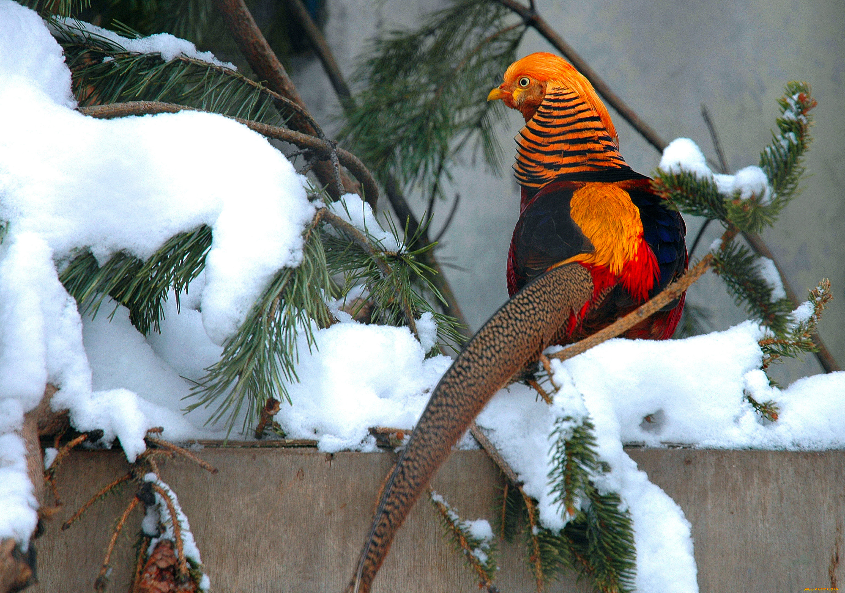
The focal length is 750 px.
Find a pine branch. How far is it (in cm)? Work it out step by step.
Location: (254, 127)
Opposite edges: (79, 109), (371, 175)
Size in pixels = sqrt((371 - 79)^2 + (175 - 109)^2) = 299 px
Physical size ≈ 28.0 cm
Distance = focal length * physical size / size in pixels = 750 * 28.0 / 299 = 70.2 cm
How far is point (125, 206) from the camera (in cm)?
56.3
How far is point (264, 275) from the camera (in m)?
0.548
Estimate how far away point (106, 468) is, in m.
0.546
